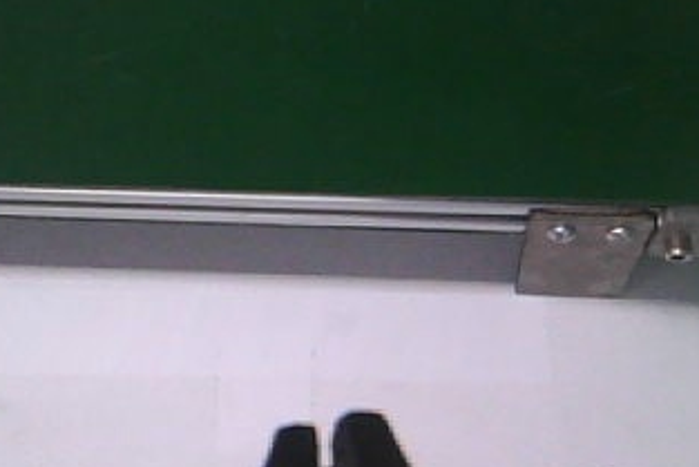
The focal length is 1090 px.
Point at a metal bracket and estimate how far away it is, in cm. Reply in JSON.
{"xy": [579, 253], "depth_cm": 31.9}
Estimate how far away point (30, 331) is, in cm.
37.1
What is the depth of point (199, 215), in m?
0.315
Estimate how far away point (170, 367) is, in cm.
36.3
